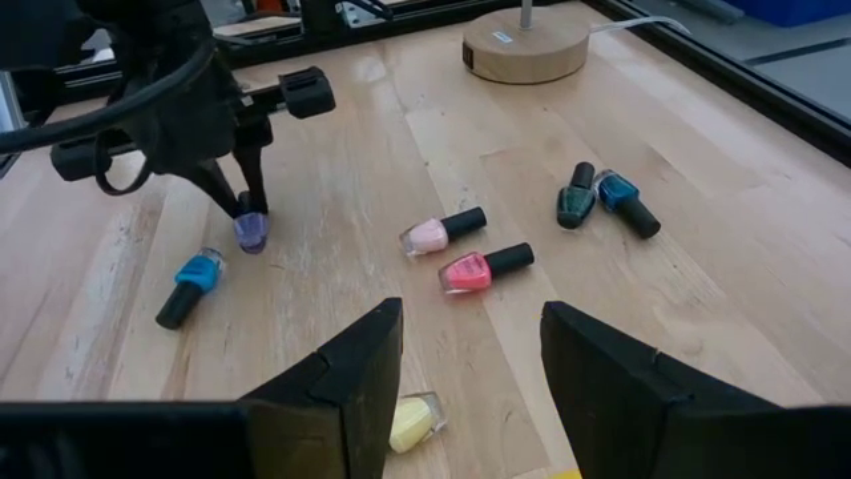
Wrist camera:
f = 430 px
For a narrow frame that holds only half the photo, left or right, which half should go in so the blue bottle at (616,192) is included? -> Right
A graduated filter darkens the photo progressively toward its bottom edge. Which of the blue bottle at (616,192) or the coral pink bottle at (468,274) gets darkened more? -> The coral pink bottle
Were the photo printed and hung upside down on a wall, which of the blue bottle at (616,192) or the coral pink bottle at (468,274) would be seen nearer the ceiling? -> The coral pink bottle
